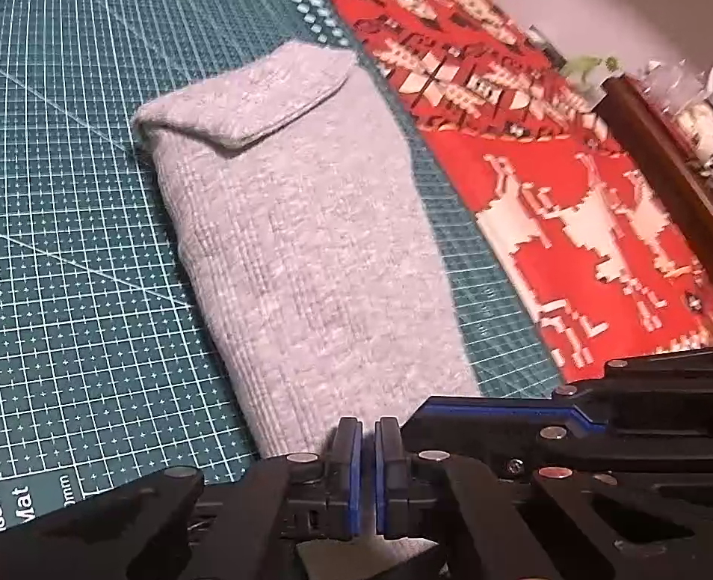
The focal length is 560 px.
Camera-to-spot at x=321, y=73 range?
Around 25.9 cm.
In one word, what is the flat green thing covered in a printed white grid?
Mat
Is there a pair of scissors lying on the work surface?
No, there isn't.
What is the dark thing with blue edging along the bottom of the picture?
It is a robotic gripper.
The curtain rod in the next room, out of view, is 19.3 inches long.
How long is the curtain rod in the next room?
19.3 inches
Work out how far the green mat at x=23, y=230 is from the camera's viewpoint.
Around 18.6 cm.
